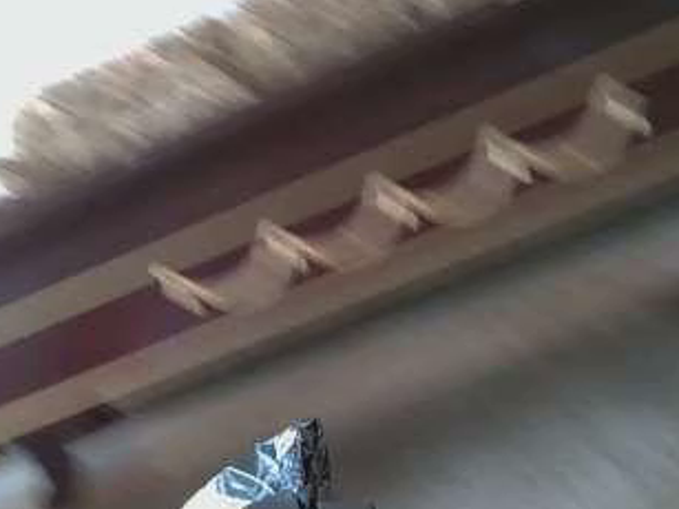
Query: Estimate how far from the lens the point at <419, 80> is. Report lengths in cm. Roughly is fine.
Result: 77
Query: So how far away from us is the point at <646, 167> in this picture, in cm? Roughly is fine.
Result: 83
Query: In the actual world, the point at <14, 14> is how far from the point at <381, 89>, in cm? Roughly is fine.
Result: 199
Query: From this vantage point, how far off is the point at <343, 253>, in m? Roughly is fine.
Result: 0.80
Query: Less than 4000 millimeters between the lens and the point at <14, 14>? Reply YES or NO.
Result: YES
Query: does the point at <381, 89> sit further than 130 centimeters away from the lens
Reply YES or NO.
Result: NO
